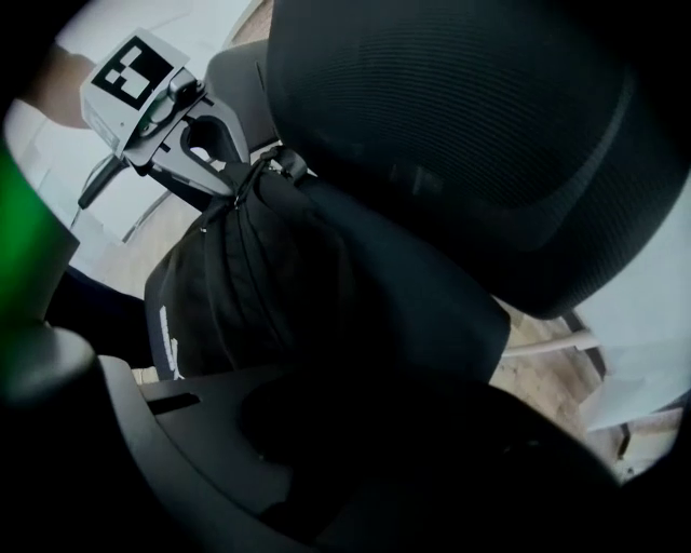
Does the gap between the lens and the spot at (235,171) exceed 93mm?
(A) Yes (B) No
(A)
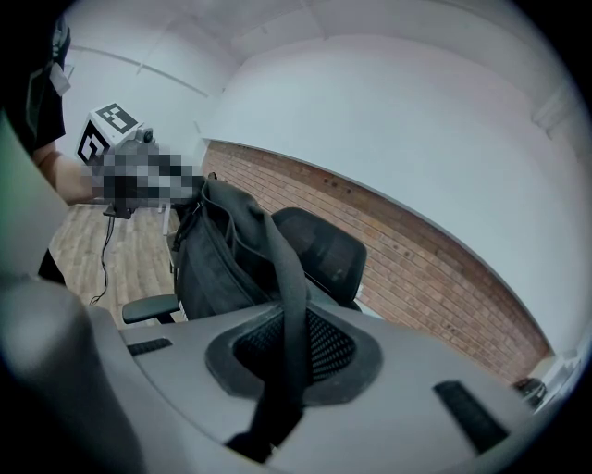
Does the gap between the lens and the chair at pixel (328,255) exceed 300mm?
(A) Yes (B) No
(A)
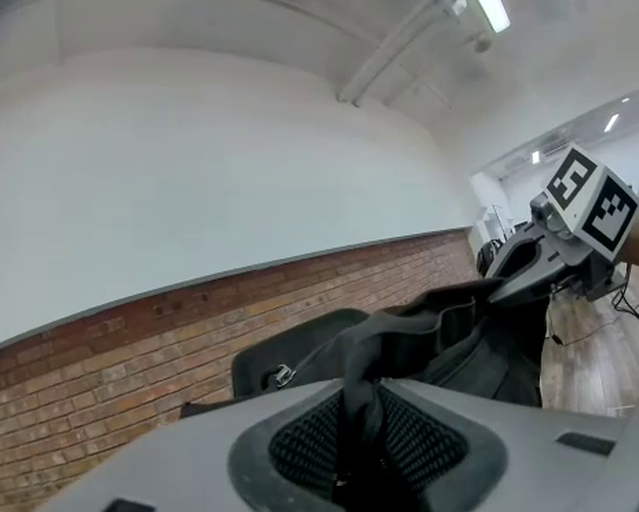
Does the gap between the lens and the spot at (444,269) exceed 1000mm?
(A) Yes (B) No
(A)
